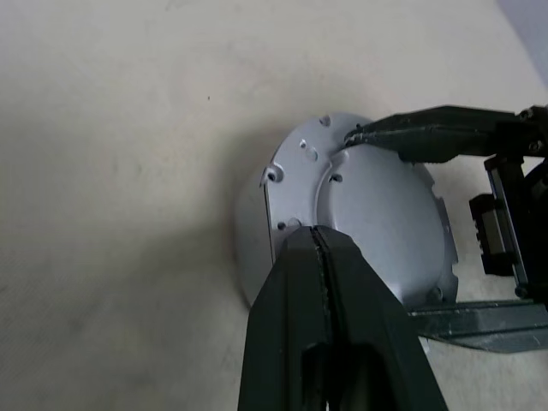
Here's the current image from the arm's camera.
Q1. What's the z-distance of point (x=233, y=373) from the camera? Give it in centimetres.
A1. 11.4

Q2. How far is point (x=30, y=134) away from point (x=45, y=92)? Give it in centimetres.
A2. 1.9

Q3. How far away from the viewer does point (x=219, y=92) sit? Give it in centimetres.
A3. 16.1

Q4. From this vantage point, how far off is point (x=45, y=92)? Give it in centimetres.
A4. 12.1

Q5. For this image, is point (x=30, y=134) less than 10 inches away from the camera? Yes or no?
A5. yes

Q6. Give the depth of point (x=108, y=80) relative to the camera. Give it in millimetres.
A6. 134

